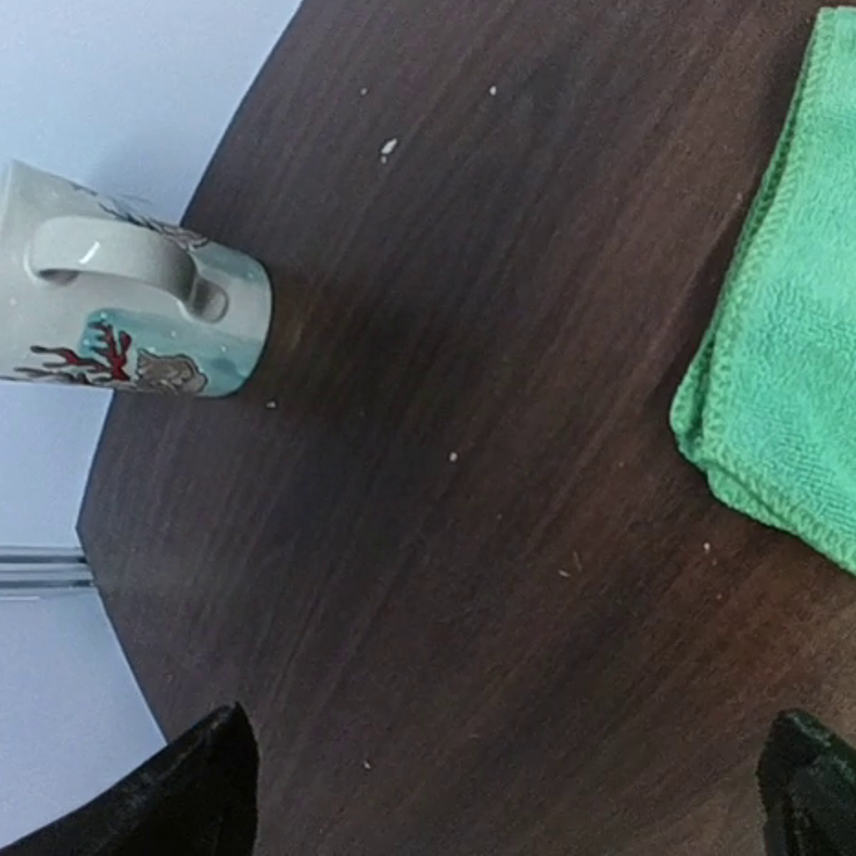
Question: If I crop the image to keep only what lies right of the gripper, will the mug still be in the crop?
[1] no
[2] yes
Answer: 1

Question: Is the mug lost if only the left half of the frame is kept?
[1] no
[2] yes
Answer: 1

